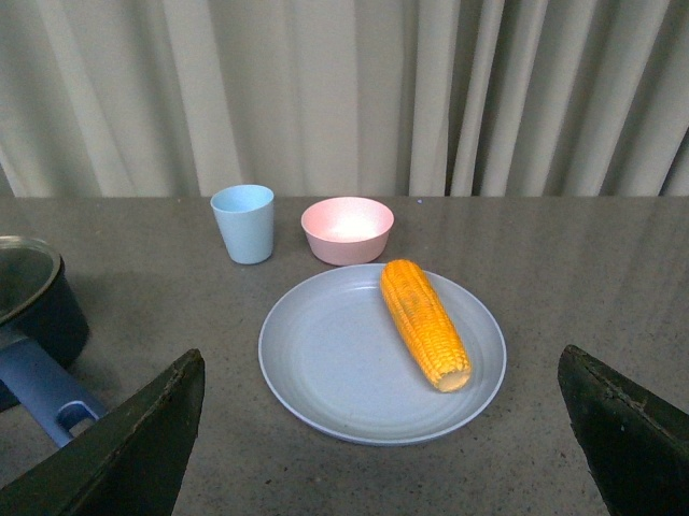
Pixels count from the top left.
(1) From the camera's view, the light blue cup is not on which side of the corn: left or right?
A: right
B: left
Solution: A: right
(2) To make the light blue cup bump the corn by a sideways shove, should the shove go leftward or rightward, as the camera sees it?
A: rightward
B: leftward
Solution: A: rightward
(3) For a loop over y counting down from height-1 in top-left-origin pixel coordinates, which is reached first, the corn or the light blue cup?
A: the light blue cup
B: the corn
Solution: B: the corn
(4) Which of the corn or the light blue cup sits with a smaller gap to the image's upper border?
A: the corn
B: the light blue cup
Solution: B: the light blue cup
